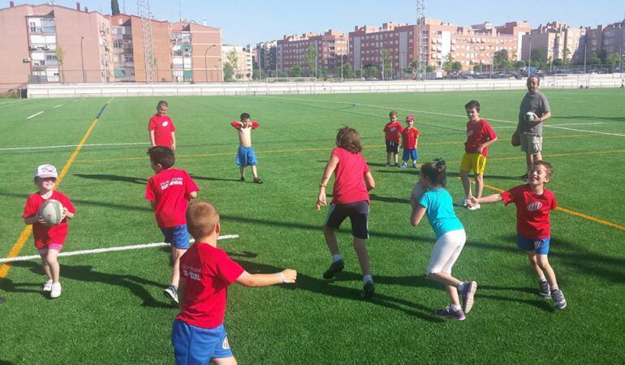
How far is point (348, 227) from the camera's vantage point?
7.54 meters

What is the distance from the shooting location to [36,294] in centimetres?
527

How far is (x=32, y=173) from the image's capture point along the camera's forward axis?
12188 mm

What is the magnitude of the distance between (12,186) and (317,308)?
889 cm

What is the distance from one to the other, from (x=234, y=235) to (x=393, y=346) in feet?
11.9

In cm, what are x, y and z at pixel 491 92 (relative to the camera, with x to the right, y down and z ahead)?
(2071, -1038, 5759)

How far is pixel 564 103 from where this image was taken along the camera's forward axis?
35.2 metres

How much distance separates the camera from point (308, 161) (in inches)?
535

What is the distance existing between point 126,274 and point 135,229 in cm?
183

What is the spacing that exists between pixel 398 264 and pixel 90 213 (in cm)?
545

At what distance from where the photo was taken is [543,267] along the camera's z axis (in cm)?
479

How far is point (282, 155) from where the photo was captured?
48.2 feet

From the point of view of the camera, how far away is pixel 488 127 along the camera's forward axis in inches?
330

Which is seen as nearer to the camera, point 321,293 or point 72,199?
point 321,293

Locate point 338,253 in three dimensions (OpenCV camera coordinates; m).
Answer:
(0.28, 0.78, 5.43)

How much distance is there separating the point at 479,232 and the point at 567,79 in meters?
74.8

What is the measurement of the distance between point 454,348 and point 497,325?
62 cm

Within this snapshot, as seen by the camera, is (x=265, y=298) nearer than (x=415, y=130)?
Yes

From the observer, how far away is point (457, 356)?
13.0 ft

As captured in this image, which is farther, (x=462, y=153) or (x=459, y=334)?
(x=462, y=153)

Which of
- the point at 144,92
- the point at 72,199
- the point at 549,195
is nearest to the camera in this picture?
the point at 549,195

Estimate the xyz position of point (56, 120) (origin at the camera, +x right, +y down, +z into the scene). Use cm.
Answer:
(-1363, -330, 2648)

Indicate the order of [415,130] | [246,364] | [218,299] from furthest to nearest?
[415,130], [246,364], [218,299]
